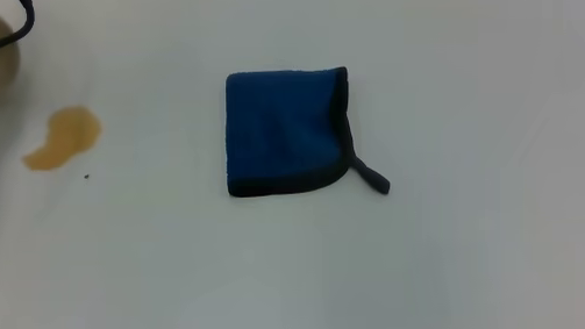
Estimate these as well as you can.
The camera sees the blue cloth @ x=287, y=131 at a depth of 23.4 inches.
